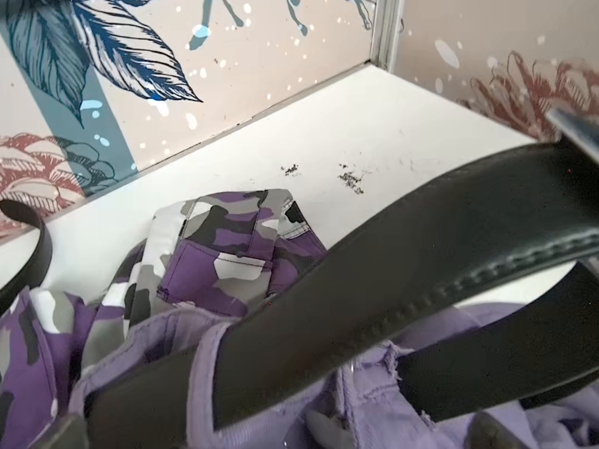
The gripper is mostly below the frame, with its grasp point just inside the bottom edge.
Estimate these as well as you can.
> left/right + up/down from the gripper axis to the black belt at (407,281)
Right 0.035m, up 0.029m.
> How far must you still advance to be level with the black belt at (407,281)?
Approx. 0.019m.
